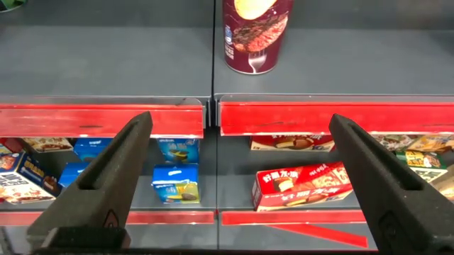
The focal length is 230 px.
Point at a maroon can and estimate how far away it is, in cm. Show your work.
Pixel: (256, 28)
Edge pixels: (224, 37), (282, 37)
Size in the image = 282 - 224 = 58 px
Real size ≈ 6.8 cm
Depth = focal length × real size / size in the image = 230 × 6.8 / 58 = 27.0 cm
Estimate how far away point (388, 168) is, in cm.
9.0
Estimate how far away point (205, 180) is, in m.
0.652
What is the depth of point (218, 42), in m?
0.333
